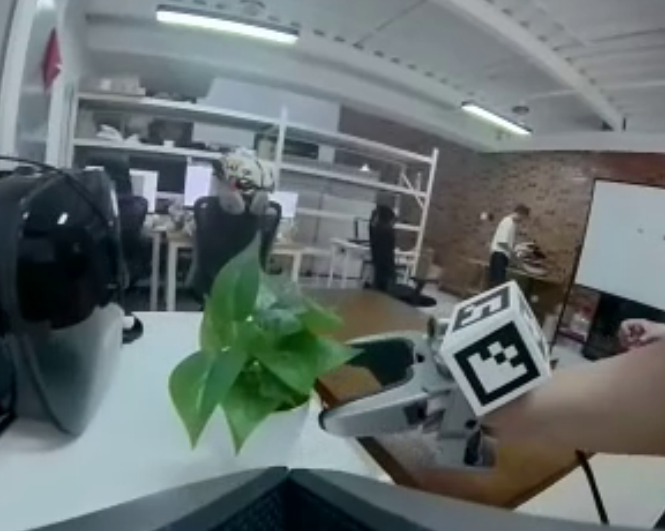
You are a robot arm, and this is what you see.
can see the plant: yes
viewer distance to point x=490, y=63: 3.45 m
